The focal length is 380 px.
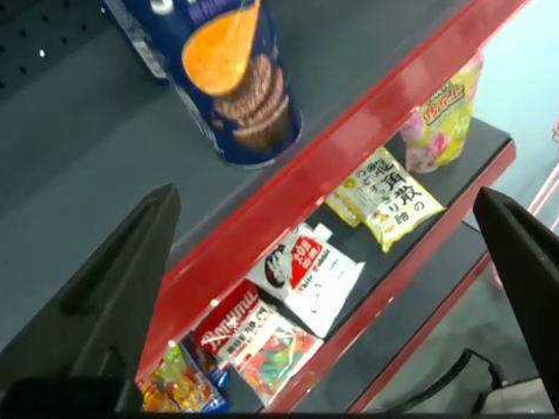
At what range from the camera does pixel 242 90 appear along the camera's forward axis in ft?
0.69

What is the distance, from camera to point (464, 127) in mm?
667

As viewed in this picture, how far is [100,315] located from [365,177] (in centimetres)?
65.0

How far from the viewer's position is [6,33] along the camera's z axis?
0.38m

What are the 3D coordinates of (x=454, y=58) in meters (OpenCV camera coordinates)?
(0.146, -0.126, 0.313)

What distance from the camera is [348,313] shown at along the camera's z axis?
1.999ft

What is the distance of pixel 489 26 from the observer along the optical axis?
32.3 cm

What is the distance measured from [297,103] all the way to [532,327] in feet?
0.73

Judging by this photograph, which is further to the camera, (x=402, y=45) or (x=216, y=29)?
(x=402, y=45)

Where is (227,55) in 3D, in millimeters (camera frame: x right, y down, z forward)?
(-25, -76, 192)

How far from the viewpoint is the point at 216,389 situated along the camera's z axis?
1.922ft

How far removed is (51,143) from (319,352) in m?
0.46

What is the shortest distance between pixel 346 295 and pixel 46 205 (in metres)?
0.45

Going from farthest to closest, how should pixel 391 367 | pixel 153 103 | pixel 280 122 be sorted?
pixel 391 367 > pixel 153 103 > pixel 280 122

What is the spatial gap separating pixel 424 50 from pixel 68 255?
0.990ft

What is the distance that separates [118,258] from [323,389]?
931 mm

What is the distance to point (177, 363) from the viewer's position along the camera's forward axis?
2.011 feet

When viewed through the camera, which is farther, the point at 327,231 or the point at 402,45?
the point at 327,231

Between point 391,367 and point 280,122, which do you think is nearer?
point 280,122

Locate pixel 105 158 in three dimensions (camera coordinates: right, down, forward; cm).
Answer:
(-13.9, -4.0, 31.5)

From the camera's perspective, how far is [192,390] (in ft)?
1.92

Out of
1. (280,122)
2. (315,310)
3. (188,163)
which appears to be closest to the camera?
(280,122)

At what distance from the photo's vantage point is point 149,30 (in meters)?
0.18
